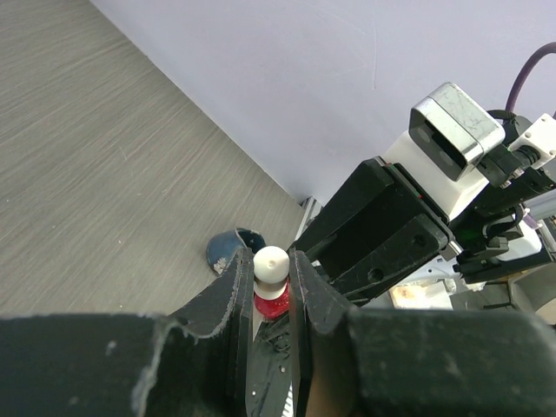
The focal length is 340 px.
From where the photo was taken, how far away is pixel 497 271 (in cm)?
50.4

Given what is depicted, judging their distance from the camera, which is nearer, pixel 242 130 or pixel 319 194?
pixel 242 130

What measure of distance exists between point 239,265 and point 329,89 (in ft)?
2.170

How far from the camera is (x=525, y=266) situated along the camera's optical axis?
1.582ft

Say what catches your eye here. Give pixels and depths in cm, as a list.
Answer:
- white brush cap (271, 261): 12.9 cm

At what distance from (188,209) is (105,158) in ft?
0.541

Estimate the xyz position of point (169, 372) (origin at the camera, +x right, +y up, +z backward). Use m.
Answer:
(-0.011, -0.017, -0.035)

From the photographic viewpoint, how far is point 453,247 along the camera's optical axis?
0.202m

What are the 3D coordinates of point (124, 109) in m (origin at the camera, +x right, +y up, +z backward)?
(-0.290, 0.191, -0.638)

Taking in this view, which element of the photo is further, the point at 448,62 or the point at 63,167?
the point at 448,62

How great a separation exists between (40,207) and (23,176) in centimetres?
5.0

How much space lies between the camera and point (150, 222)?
0.581 metres

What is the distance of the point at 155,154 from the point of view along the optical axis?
2.113 feet

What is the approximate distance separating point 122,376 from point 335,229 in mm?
196

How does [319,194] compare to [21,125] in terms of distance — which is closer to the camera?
[21,125]

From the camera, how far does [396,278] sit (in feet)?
0.713

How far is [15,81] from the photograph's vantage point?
525mm

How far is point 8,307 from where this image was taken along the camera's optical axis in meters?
0.410
